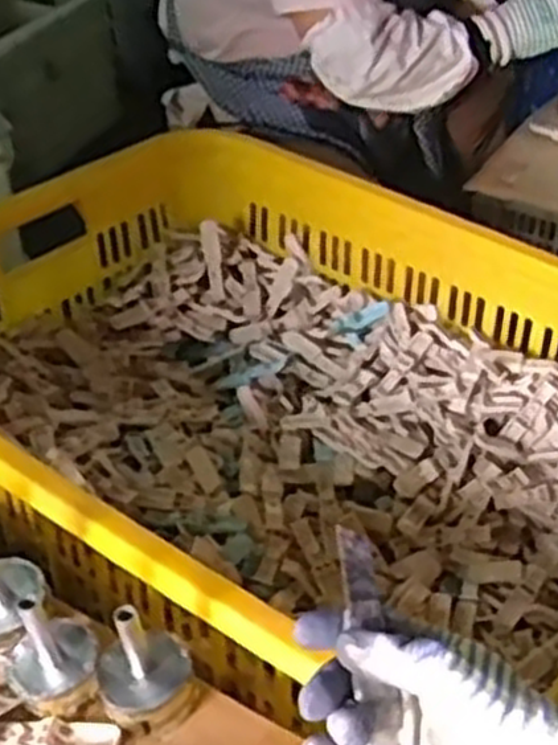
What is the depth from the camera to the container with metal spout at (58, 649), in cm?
65.0
